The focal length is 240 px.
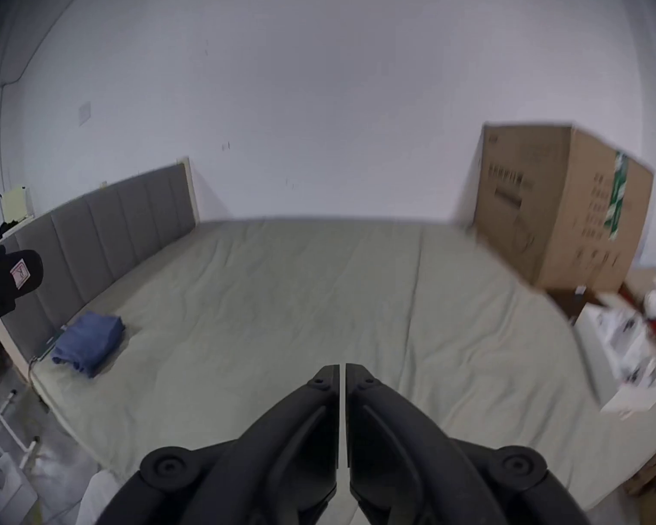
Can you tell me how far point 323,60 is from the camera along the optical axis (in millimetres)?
850

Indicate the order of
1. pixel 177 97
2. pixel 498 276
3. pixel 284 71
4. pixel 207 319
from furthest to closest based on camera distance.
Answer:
pixel 177 97, pixel 284 71, pixel 498 276, pixel 207 319

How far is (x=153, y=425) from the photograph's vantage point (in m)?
0.286

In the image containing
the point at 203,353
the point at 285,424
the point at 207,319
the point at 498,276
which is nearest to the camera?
the point at 285,424

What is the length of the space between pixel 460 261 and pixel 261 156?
1.000 m

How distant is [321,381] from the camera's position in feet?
0.308

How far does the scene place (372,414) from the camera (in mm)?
70

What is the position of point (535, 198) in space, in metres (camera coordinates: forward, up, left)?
(0.563, 0.204, -0.641)

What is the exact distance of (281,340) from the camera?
0.480 meters

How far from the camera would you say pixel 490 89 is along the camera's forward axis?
76.9cm

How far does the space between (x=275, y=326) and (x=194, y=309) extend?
0.796ft

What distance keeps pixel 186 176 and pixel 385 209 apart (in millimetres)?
1068

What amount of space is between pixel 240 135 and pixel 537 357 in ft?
4.594

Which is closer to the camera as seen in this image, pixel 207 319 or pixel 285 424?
pixel 285 424

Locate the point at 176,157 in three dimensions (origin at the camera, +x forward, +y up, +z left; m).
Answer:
(1.151, 0.600, 0.869)

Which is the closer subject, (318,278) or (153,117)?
(318,278)

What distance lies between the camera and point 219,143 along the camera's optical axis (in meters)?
1.096

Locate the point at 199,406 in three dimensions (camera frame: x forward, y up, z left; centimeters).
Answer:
(33.5, -24.4, 22.3)

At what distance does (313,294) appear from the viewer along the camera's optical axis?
0.620 meters

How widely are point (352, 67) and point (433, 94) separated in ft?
1.246

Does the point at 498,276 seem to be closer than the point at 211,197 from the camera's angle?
Yes

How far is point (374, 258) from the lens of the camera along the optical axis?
77.9 centimetres

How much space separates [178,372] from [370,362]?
0.377m
